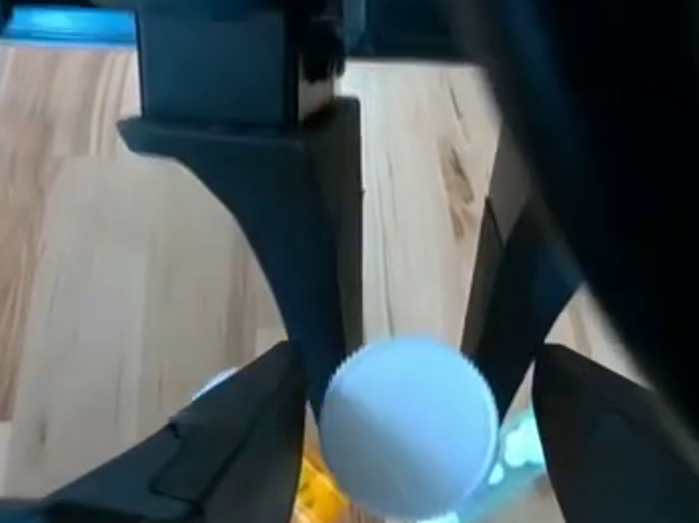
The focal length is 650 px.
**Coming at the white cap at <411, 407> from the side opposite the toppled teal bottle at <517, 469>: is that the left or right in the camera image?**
left

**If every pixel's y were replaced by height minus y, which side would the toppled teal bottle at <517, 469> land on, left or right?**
right

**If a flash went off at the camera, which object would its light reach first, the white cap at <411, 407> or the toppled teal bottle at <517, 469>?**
the white cap

